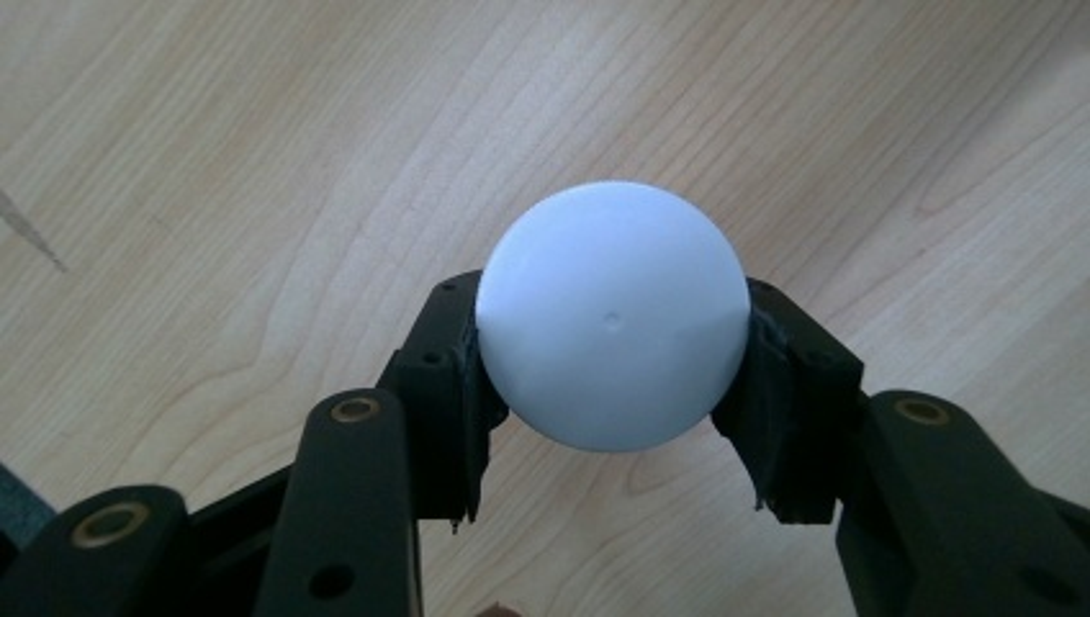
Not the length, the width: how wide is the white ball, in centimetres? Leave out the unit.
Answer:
4.4
